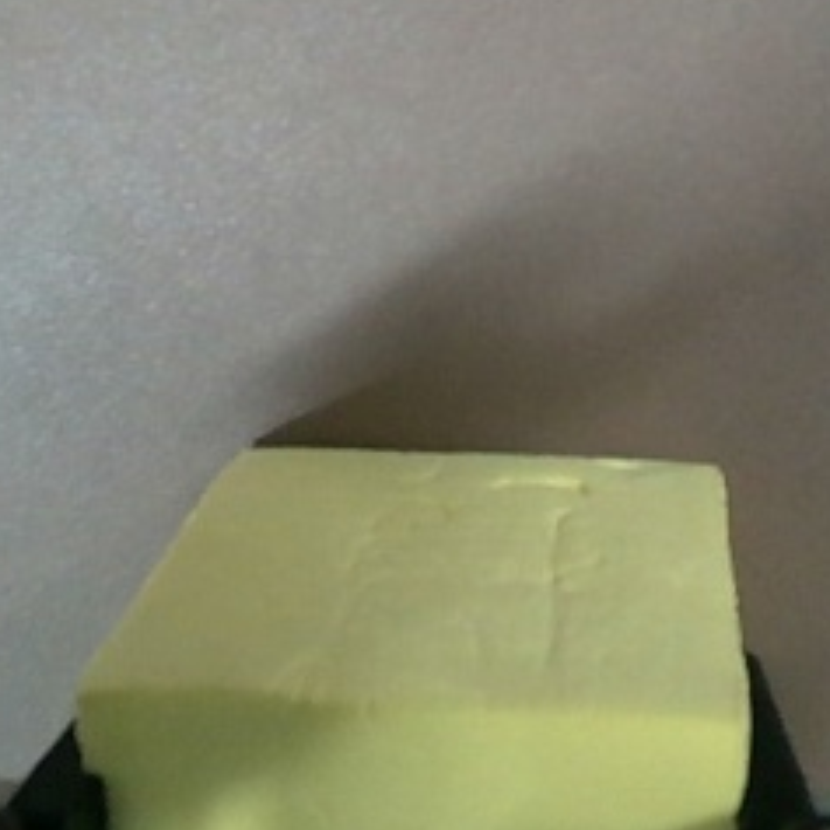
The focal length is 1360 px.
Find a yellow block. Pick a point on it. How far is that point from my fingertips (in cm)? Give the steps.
Where the fingertips would meet: at (440, 755), depth ≈ 16.4 cm
Yellow block: at (418, 702), depth ≈ 12.1 cm
Ahead = object depth - fingertip depth = 12.1 - 16.4 = -4.3 cm
Right of the fingertips ≈ 0.1 cm
Down from the fingertips ≈ -2.1 cm
Straight-line distance = sqrt(ahead^2 + right^2 + down^2) = sqrt((-4.3)^2 + 0.1^2 + (-2.1)^2) = 4.8 cm
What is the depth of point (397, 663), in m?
0.127
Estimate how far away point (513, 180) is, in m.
0.167
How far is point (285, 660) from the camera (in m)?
0.128
